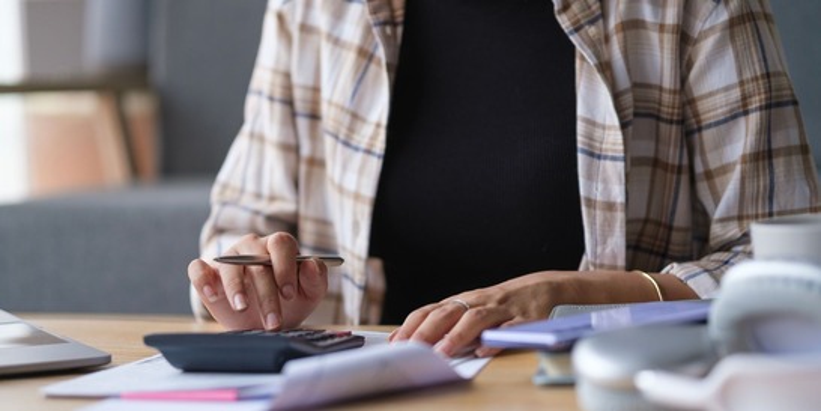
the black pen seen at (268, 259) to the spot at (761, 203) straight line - 0.63 m
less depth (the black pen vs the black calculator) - the black calculator
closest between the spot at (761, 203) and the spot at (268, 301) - the spot at (268, 301)
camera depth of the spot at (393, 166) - 2.50 m
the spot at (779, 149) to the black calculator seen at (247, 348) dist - 0.93 m
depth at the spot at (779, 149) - 2.32 m
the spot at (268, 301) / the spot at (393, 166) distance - 0.54 m
